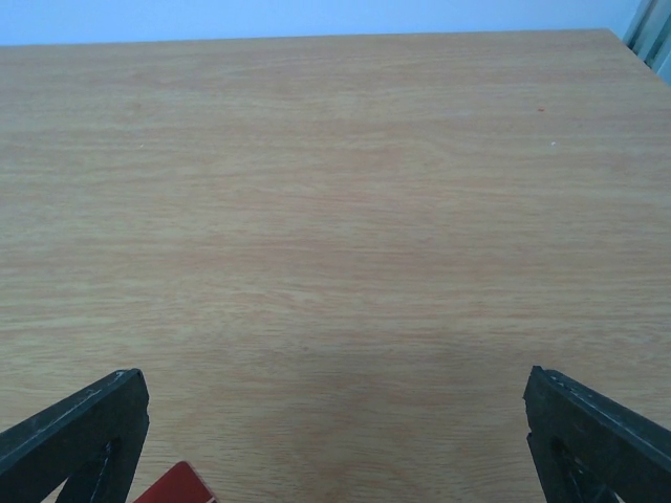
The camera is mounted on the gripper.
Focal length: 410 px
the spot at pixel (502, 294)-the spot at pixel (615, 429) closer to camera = the spot at pixel (615, 429)
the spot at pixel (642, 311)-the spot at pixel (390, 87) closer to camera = the spot at pixel (642, 311)
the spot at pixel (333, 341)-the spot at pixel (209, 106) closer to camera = the spot at pixel (333, 341)
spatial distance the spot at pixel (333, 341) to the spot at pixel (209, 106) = 22cm
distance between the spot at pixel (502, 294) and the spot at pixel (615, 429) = 13cm
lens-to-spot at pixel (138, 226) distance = 23cm
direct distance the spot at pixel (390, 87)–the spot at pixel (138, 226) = 21cm
